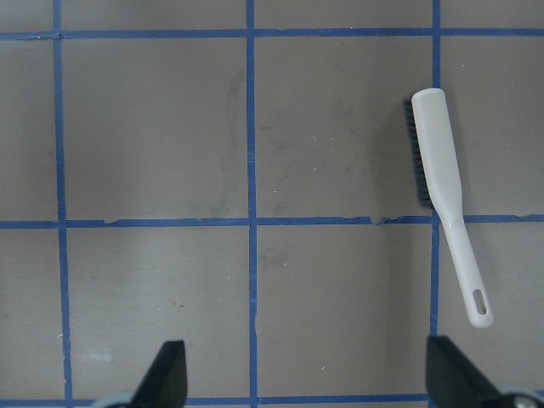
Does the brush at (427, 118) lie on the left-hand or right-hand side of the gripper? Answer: Right!
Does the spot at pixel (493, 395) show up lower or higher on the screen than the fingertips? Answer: The spot at pixel (493, 395) is lower in the photo.
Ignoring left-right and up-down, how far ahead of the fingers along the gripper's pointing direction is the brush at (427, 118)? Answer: It's 31.5 cm.
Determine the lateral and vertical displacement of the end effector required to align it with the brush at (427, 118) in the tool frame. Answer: You'd move 16.4 cm to the right and 12.7 cm up.
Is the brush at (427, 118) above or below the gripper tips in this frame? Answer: The brush at (427, 118) appears above the gripper tips in the frame.
